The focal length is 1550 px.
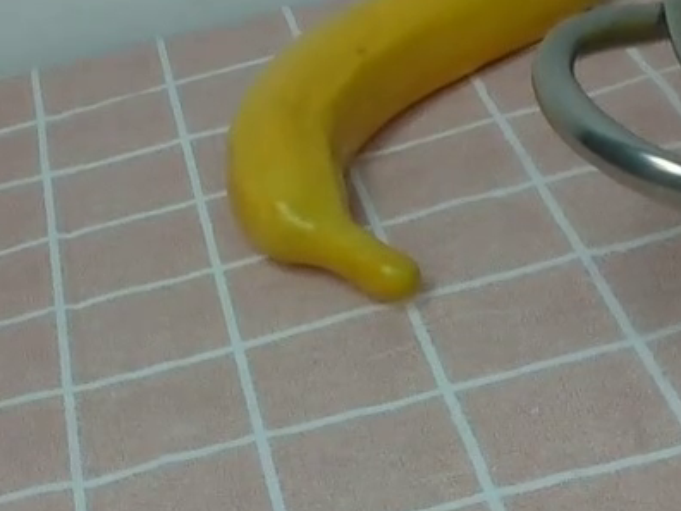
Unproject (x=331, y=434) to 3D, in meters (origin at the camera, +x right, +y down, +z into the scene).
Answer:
(-0.002, 0.041, 0.360)

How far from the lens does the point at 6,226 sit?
454 mm

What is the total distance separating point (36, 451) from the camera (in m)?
0.370

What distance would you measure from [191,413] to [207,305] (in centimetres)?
4.2

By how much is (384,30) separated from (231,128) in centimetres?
5.8

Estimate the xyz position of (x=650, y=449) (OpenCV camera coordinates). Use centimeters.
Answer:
(6.6, 4.2, 34.1)

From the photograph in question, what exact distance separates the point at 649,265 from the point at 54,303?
15.6 cm

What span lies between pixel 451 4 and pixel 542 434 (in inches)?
6.35

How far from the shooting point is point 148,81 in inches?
20.18

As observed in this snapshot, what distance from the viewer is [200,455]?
1.184ft

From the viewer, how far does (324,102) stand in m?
0.434

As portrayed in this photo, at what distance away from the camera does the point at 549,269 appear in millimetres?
398

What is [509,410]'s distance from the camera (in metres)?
0.358

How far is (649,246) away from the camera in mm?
400

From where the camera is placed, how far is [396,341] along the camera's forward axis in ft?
1.261

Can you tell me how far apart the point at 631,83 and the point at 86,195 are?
161 mm

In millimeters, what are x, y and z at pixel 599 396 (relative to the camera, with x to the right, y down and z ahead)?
(58, 32, 358)

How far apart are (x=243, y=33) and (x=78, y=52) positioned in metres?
0.059

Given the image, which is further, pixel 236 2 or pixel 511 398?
pixel 236 2
